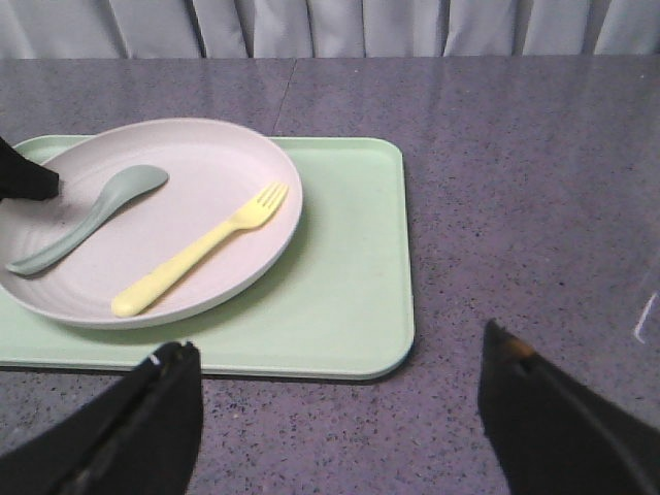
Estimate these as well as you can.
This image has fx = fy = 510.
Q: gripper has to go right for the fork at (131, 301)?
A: No
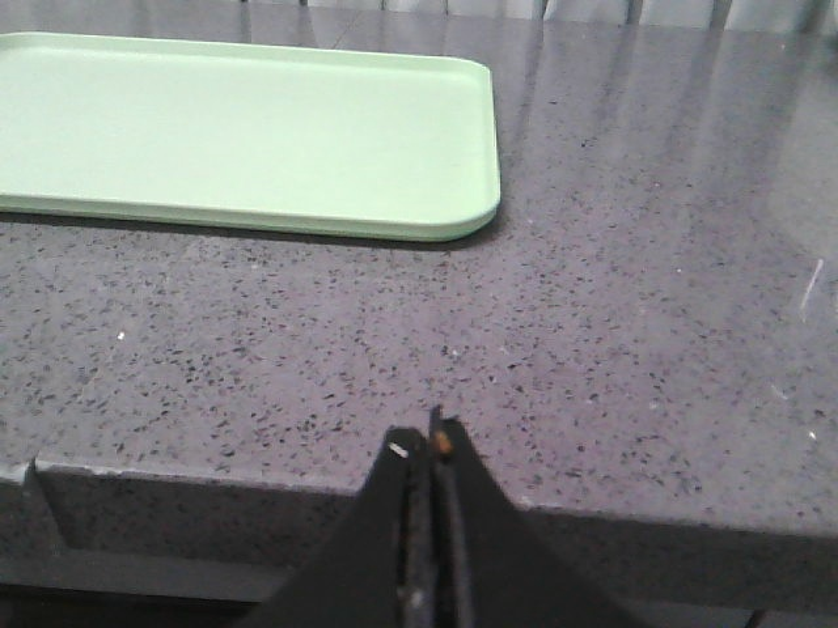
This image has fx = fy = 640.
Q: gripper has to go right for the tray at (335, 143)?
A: No
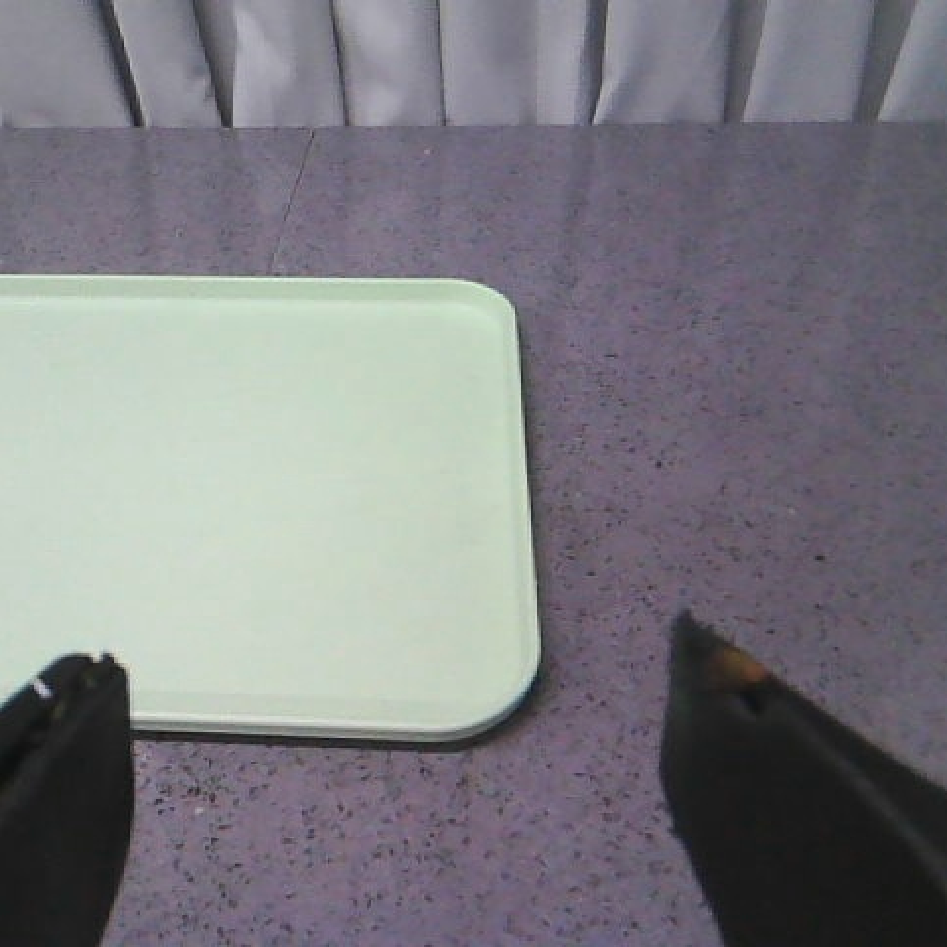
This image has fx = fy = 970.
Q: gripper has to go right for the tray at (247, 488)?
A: No
